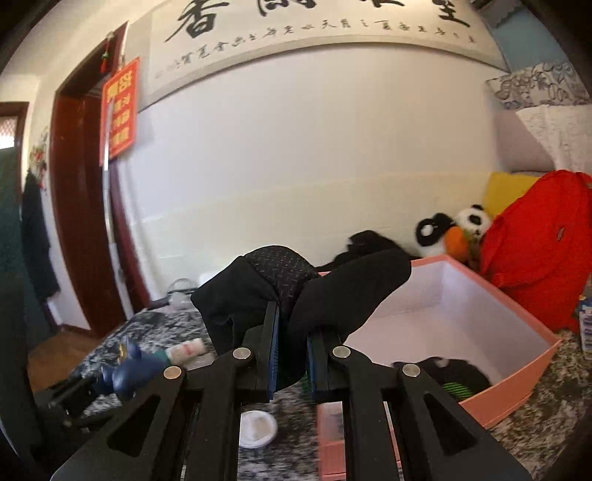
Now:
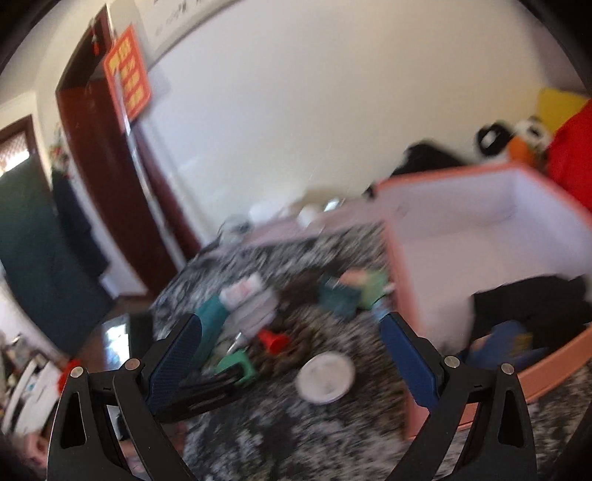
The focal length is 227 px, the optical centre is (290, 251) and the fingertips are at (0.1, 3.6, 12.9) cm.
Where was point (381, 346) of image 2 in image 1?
[302, 407]
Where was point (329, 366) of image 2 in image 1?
[256, 420]
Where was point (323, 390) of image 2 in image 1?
[250, 438]
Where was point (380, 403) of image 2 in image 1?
[299, 451]
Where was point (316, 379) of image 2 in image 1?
[245, 429]
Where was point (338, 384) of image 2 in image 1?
[264, 435]
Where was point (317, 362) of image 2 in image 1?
[246, 417]
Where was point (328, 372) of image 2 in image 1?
[255, 425]
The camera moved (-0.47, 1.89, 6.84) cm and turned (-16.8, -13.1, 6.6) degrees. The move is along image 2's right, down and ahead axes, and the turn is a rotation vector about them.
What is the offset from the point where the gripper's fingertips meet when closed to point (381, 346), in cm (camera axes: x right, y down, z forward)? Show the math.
In image 1: (302, 407)
Lens distortion: too large to triangulate
Depth by eye ≈ 24.5 cm
Right of the camera ≈ 11.1 cm
Down from the camera ≈ 11.6 cm
Offset = (right, down, depth) - fingertips = (11.1, 11.6, 24.5) - (0.1, 3.6, 12.9) = (11.0, 8.0, 11.6) cm
Would the fingertips close on that exact spot? no
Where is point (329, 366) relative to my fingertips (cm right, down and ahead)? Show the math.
In image 1: (256, 420)
Lens distortion: too large to triangulate
Depth by eye ≈ 22.8 cm
Right of the camera ≈ 4.3 cm
Down from the camera ≈ 12.7 cm
Offset = (right, down, depth) - fingertips = (4.3, 12.7, 22.8) - (0.1, 3.6, 12.9) = (4.2, 9.1, 9.9) cm
Would the fingertips close on that exact spot? no
